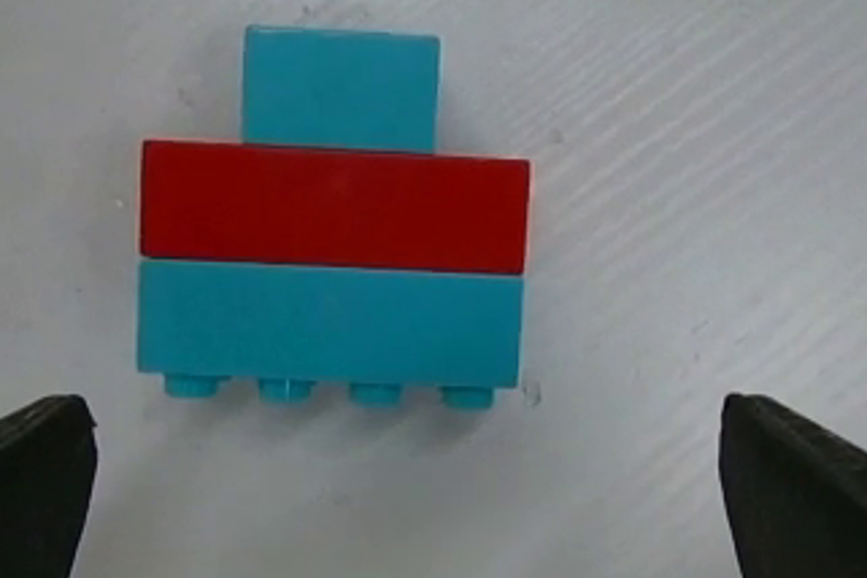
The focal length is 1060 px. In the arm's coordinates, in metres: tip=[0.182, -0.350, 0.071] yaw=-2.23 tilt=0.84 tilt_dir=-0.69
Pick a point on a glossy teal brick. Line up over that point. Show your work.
Glossy teal brick: at (320, 87)
Spot straight below the gripper: (399, 393)
Offset right in the picture ≈ -0.013 m
Offset up in the picture ≈ 0.051 m
Picture right, in the arm's axes = (cos(yaw), sin(yaw)) = (cos(-2.23), sin(-2.23)) = (-0.612, -0.790)
Picture up, in the arm's axes = (-sin(yaw), cos(yaw)) = (0.790, -0.612)
Move = offset right * picture right + offset up * picture up = -0.013 * (-0.612, -0.790) + 0.051 * (0.790, -0.612) = (0.048, -0.021) m
Goal = tip + move = (0.182, -0.350) + (0.048, -0.021) = (0.230, -0.371) m
Distance to move = sqrt(0.048^2 + (-0.021)^2) = 0.052 m
Lined up before the move (within 0.02 m)? 0.052 >= 0.02, so no
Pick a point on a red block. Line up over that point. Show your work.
Red block: at (220, 201)
Spot straight below the gripper: (399, 393)
Offset right in the picture ≈ -0.029 m
Offset up in the picture ≈ 0.033 m
Picture right, in the arm's axes = (cos(yaw), sin(yaw)) = (cos(-2.23), sin(-2.23)) = (-0.612, -0.790)
Picture up, in the arm's axes = (-sin(yaw), cos(yaw)) = (0.790, -0.612)
Move = offset right * picture right + offset up * picture up = -0.029 * (-0.612, -0.790) + 0.033 * (0.790, -0.612) = (0.044, 0.003) m
Goal = tip + move = (0.182, -0.350) + (0.044, 0.003) = (0.226, -0.347) m
Distance to move = sqrt(0.044^2 + 0.003^2) = 0.044 m
Lined up before the move (within 0.02 m)? 0.044 >= 0.02, so no
